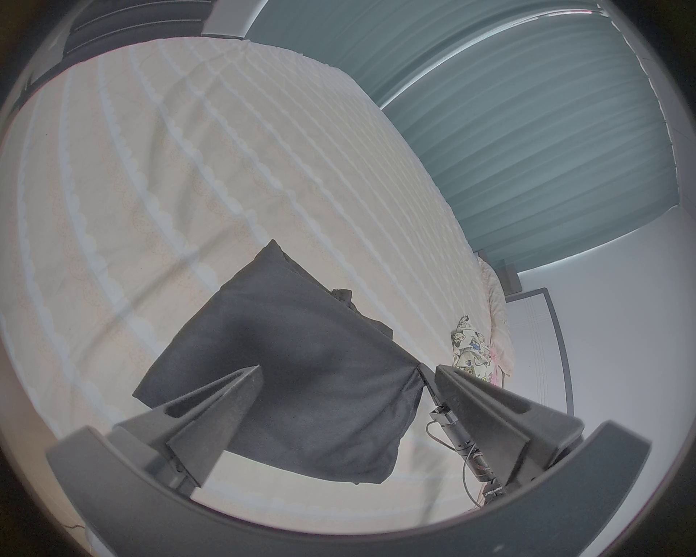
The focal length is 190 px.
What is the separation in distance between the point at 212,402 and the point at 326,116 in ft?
1.93

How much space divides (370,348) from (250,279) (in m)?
0.17

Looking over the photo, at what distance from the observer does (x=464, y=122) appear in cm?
89.2

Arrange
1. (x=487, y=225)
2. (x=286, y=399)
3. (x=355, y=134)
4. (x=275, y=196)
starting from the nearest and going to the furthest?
1. (x=286, y=399)
2. (x=275, y=196)
3. (x=355, y=134)
4. (x=487, y=225)

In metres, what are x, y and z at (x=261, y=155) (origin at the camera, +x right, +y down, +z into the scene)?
(-0.129, -0.185, 0.237)

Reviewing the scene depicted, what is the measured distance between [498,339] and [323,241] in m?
1.05

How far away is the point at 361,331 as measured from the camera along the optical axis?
0.762 ft

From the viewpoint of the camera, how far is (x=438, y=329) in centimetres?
44.6

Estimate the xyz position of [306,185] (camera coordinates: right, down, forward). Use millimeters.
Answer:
(-66, -151, 282)

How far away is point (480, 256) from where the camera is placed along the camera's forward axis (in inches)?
59.34

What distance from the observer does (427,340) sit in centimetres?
39.2

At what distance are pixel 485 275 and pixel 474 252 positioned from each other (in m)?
0.52

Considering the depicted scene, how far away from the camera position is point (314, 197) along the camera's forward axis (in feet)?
0.94

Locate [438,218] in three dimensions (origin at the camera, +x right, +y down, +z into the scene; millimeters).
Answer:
(404, -265, 760)

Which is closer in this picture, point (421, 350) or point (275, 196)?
point (275, 196)

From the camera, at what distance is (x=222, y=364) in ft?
0.43

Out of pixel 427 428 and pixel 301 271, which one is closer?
pixel 301 271

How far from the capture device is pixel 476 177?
110.2 cm

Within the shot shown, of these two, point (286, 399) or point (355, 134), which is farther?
point (355, 134)

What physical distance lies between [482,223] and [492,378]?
1.32 m

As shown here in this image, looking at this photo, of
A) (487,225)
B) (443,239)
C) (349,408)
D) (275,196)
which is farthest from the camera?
(487,225)

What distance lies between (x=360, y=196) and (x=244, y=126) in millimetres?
254

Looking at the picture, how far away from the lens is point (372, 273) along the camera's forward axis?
1.071ft
